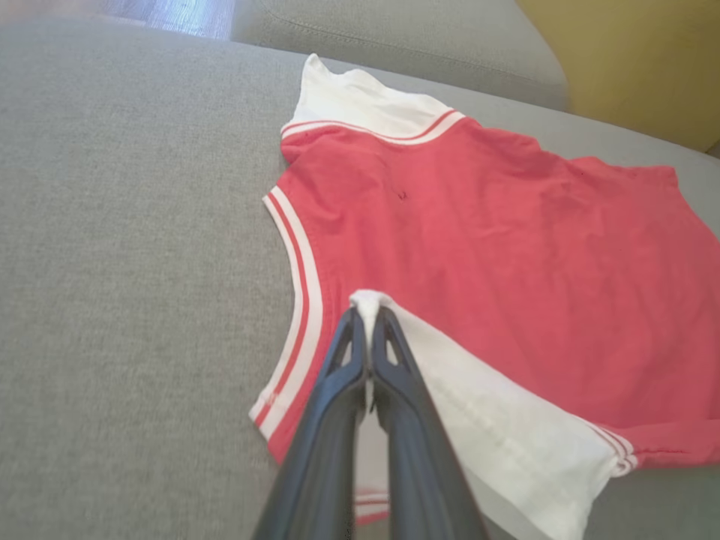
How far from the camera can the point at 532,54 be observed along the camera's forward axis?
0.64m

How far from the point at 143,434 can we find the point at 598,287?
0.30 metres

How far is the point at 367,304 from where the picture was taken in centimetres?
9.7

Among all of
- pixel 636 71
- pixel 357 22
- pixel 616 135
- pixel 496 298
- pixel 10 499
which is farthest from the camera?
pixel 636 71

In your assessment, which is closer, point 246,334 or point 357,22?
point 246,334

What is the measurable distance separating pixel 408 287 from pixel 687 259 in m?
0.28

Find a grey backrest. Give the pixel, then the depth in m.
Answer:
[399, 45], 0.542 m

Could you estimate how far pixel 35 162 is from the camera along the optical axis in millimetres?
225

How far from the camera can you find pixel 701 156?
53.8 cm

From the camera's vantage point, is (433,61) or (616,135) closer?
(616,135)

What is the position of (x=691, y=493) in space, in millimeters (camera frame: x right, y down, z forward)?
(215, 145, 216)

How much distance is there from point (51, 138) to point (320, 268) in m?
0.20

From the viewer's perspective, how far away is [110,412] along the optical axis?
162 mm

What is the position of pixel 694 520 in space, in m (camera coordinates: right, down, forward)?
(0.213, 0.160, 0.210)

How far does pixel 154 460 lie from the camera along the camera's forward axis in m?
0.16

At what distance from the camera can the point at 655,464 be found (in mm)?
196

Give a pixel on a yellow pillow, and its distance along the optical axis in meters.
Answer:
[676,59], 0.550 meters

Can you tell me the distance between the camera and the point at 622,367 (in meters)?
0.23

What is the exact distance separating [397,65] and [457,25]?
5.49 inches
